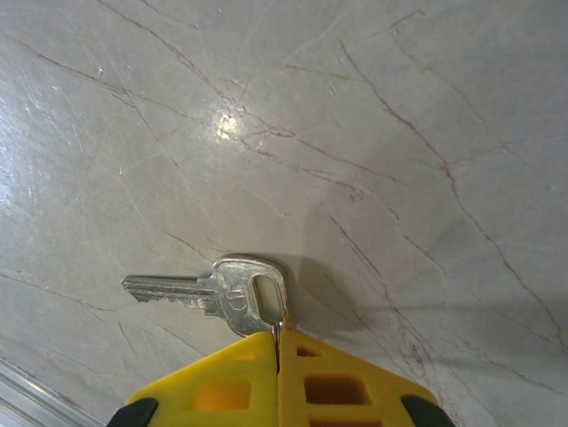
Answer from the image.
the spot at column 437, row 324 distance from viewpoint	3.5 inches
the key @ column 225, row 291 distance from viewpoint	4.0 inches
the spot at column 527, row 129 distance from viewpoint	2.4 inches
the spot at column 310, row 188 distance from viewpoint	3.1 inches
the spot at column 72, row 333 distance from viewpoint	5.5 inches
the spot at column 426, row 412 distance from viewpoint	2.4 inches
